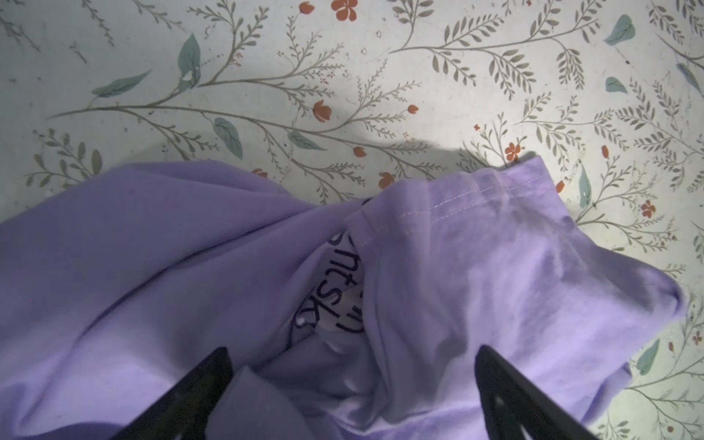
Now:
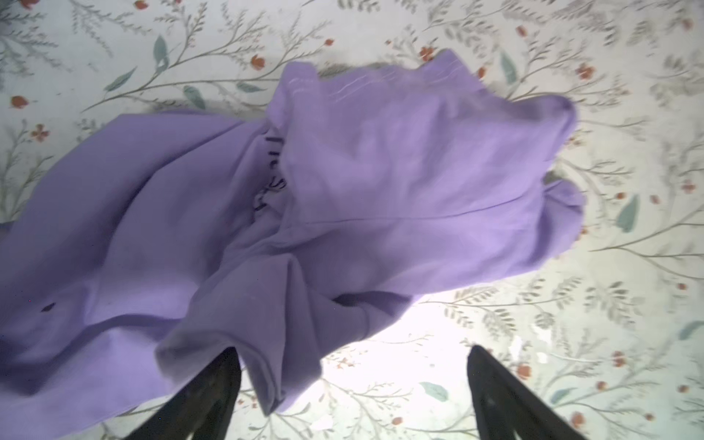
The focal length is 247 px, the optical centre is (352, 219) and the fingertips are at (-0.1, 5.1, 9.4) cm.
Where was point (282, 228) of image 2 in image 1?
[358, 404]
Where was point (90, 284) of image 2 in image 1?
[30, 380]
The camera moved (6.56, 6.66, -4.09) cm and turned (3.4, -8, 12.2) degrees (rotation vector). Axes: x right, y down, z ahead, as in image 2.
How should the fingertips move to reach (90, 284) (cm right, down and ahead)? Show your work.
Match in image 1: (30, 380)
Lens distortion: small
Corrected for the turn = (30, 380) rotated by (-3.4, 8, -12.2) degrees = (134, 432)
Shift in y = 432 − 284 = 148 px
Pixels from centre = 432 − 219 = 213 px
Depth = (focal length × move down − pixels from centre × move ahead) ÷ shift = (247 × 6.66 − 213 × (-4.09)) ÷ 148 = (1645.02 − (-871.17)) ÷ 148 = 2516.19 ÷ 148 = 17.0 cm
Right of the camera ≈ -18.1 cm
Down from the camera ≈ 4.2 cm
Offset = (right, down, depth) − fingertips = (-18.1, 4.2, 17.0) − (-0.1, 5.1, 9.4) = (-18.0, -0.9, 7.6) cm
Between the fingers? no
